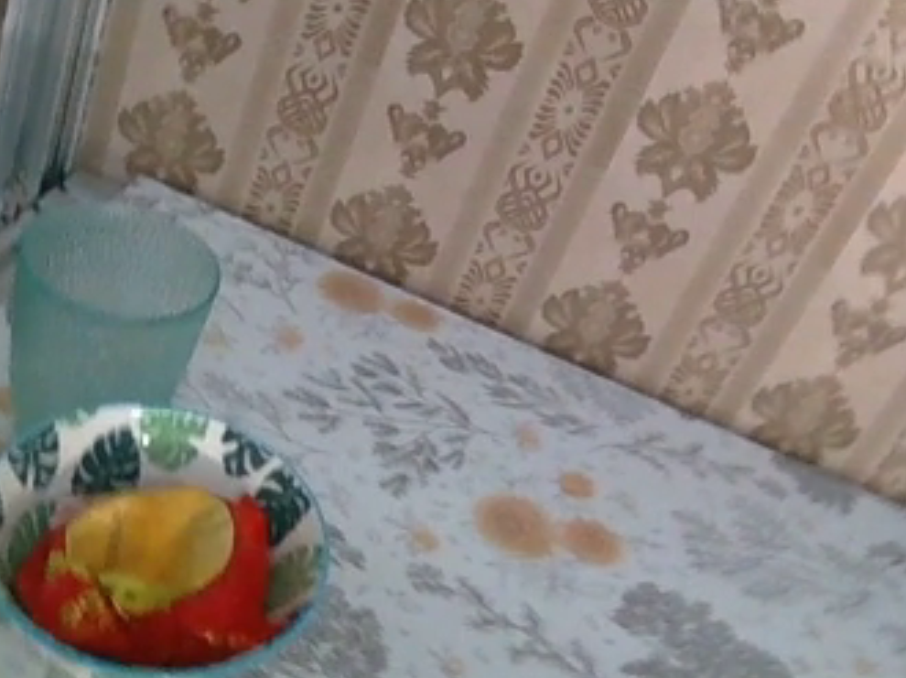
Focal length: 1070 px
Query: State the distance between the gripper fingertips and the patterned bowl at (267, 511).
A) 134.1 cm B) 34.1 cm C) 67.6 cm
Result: B
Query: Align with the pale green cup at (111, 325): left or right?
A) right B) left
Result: B
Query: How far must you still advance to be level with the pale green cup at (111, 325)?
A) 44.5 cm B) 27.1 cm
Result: B
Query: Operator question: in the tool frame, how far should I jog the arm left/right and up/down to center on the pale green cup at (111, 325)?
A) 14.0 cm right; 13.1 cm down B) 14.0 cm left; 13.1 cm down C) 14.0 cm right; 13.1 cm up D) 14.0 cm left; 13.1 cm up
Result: B
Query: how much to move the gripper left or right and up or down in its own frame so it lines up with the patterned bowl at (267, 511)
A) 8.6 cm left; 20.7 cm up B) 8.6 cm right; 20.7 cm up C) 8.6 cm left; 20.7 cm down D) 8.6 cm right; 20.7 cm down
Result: C
